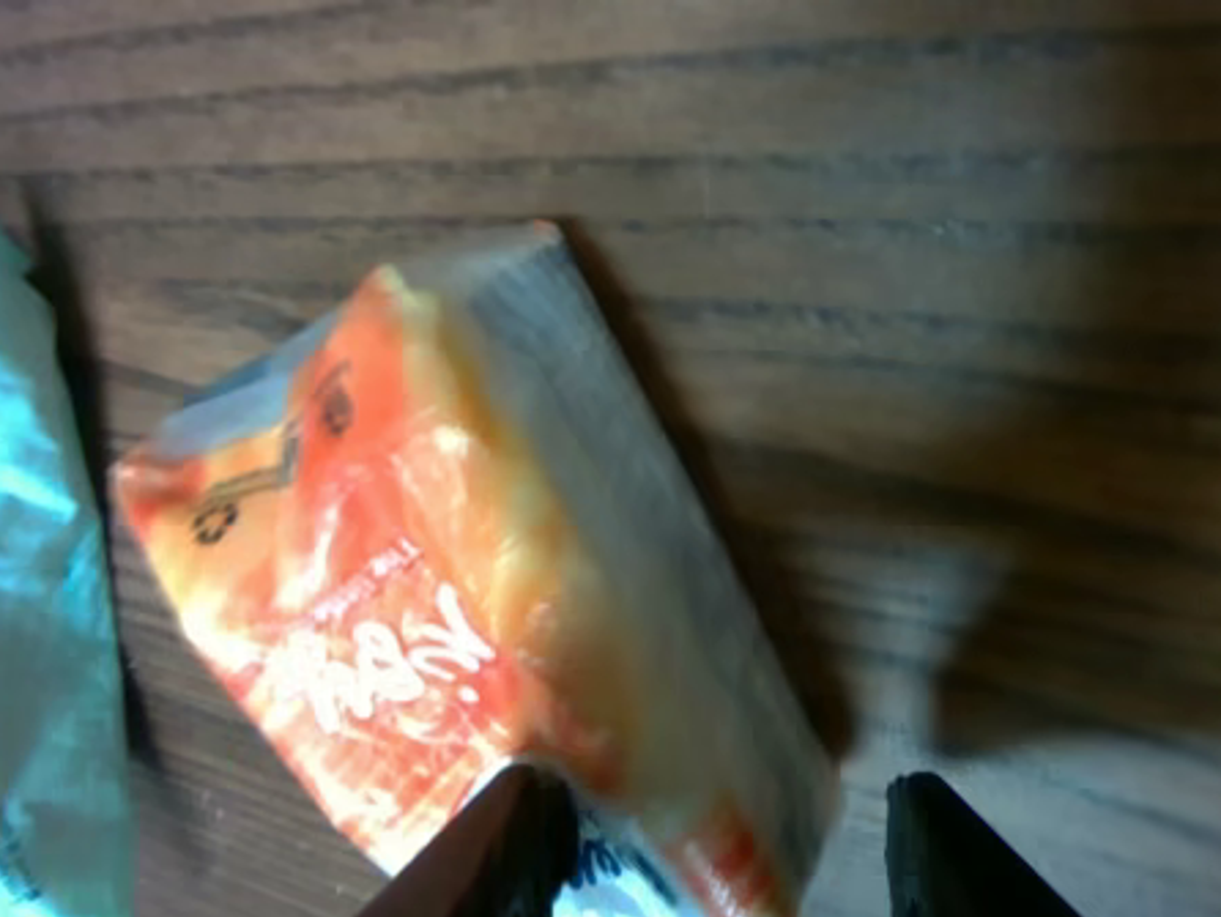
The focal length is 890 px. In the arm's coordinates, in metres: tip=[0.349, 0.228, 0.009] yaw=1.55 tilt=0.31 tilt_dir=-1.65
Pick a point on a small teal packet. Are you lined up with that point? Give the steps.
Small teal packet: pixel (1, 737)
Spot straight below the gripper: (743, 815)
Error right in the image ≈ -0.117 m
Error up in the image ≈ -0.017 m (as if seen from straight overhead; perspective puts the point's pixel above the landing spot)
Image right, in the arm's axes = (cos(yaw), sin(yaw)) = (cos(1.55), sin(1.55)) = (0.021, 1.000)
Image up, in the arm's axes = (-sin(yaw), cos(yaw)) = (-1.000, 0.021)
Move = error right × image right + error up × image up = -0.117 × (0.021, 1.000) + (-0.017) × (-1.000, 0.021) = (0.015, -0.117) m
Goal = tip + move = (0.349, 0.228) + (0.015, -0.117) = (0.364, 0.111) m
Length of the move = √(0.015² + (-0.117)²) = 0.118 m
Lined up (within 0.02 m)? 0.118 ≥ 0.02, so no
